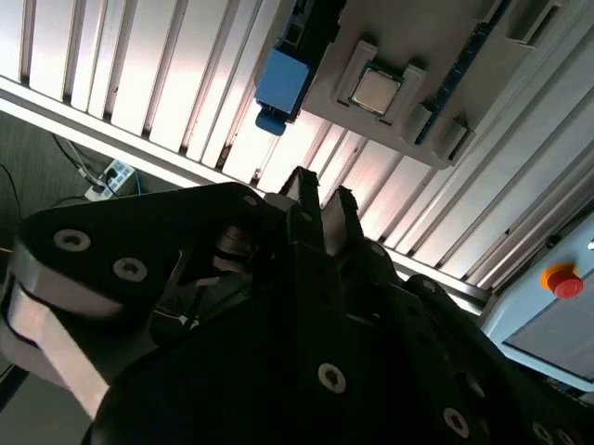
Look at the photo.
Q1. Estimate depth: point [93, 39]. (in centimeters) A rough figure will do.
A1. Measured from the camera, point [93, 39] is 33 centimeters away.

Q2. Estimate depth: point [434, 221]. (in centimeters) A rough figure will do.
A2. Measured from the camera, point [434, 221] is 41 centimeters away.

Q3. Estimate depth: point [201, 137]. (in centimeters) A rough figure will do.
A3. Measured from the camera, point [201, 137] is 37 centimeters away.

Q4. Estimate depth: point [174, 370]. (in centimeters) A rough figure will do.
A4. Measured from the camera, point [174, 370] is 6 centimeters away.

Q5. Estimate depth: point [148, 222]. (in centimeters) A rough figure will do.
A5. Measured from the camera, point [148, 222] is 8 centimeters away.

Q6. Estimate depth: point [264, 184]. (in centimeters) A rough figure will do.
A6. Measured from the camera, point [264, 184] is 40 centimeters away.

